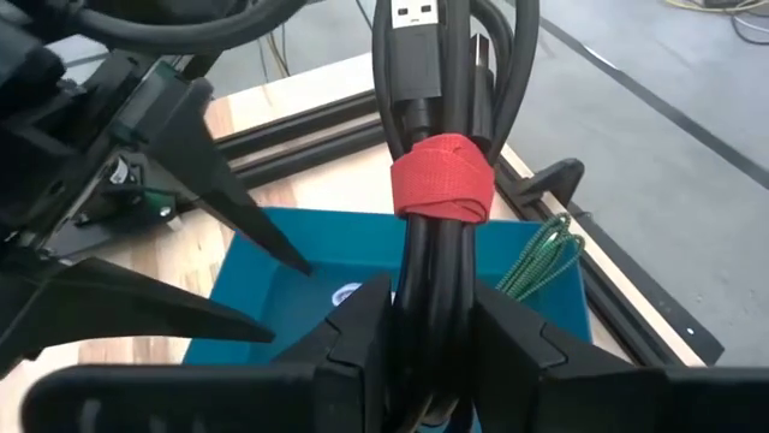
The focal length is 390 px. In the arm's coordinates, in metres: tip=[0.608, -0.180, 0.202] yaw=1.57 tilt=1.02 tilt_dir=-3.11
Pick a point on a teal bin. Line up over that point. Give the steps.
Teal bin: at (349, 242)
Where the gripper would land: (424, 284)
Gap right in the image ≈ -0.051 m
Gap up in the image ≈ 0.137 m
Image right, in the arm's axes = (cos(yaw), sin(yaw)) = (cos(1.57), sin(1.57)) = (0.001, 1.000)
Image up, in the arm's axes = (-sin(yaw), cos(yaw)) = (-1.000, 0.001)
Move = gap right · image right + gap up · image up = -0.051 · (0.001, 1.000) + 0.137 · (-1.000, 0.001) = (-0.137, -0.051) m
Target = tip + move = (0.608, -0.180) + (-0.137, -0.051) = (0.471, -0.231) m
Distance to move = √((-0.137)² + (-0.051)²) = 0.146 m
Lined up before the move (within 0.02 m)? 0.146 ≥ 0.02, so no
